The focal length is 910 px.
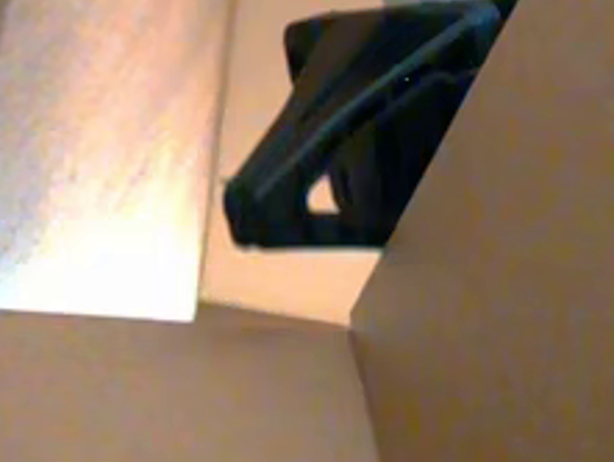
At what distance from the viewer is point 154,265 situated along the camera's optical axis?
21.63 inches

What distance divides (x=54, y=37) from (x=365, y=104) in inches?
4.08

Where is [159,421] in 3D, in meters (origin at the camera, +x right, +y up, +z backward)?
(-0.031, -0.041, -0.191)

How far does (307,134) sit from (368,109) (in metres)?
0.017

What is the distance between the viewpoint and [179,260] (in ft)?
2.244

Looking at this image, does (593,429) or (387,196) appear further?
(387,196)

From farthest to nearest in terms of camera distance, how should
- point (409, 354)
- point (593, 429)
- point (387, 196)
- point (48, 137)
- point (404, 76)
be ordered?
point (48, 137), point (387, 196), point (404, 76), point (409, 354), point (593, 429)

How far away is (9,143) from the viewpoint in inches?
9.54

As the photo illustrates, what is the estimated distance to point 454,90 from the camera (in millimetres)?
235

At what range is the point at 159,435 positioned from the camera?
188mm

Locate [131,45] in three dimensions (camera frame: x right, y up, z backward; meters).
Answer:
(-0.072, 0.076, -0.380)

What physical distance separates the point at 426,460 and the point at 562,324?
4.5 cm

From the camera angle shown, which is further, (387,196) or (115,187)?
(115,187)

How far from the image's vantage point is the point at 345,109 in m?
0.218

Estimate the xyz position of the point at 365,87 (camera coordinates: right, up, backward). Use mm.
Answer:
(14, 35, -222)

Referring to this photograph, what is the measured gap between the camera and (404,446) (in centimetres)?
18.2

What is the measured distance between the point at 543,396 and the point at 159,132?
375 mm

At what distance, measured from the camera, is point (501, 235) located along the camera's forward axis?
16.9cm

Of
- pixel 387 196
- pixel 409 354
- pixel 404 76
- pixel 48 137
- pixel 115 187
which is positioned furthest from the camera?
pixel 115 187

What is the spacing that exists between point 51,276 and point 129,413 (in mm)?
126

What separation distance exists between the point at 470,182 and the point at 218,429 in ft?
0.243

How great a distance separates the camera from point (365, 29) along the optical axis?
0.252 metres
